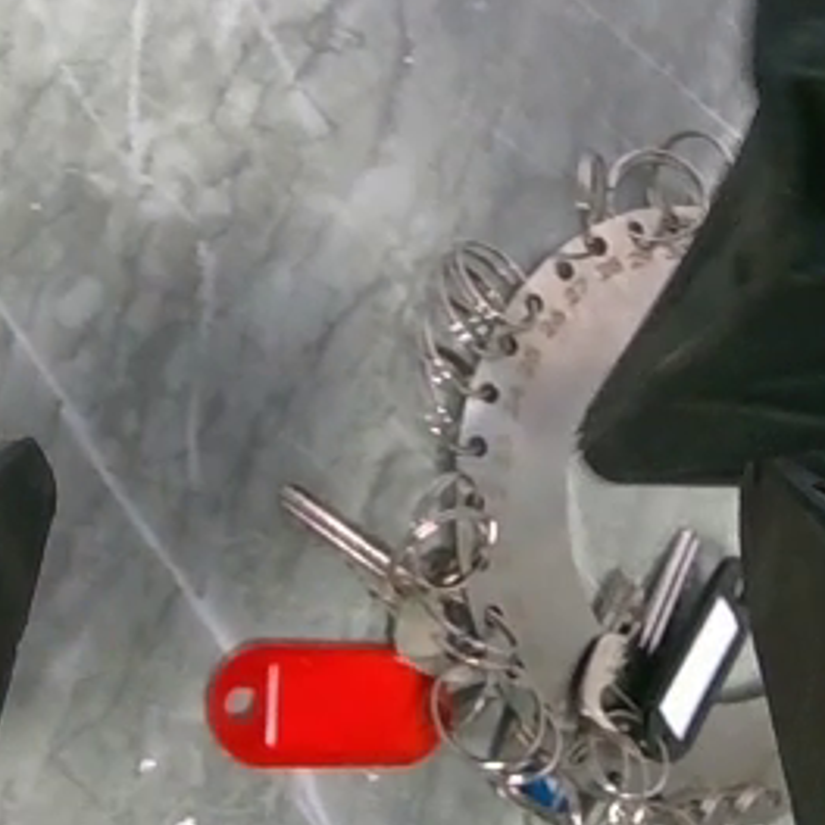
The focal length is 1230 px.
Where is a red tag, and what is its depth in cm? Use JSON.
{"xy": [285, 701], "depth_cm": 22.6}
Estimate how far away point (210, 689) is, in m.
0.22
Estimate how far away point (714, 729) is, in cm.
27.2
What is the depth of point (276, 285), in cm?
24.1
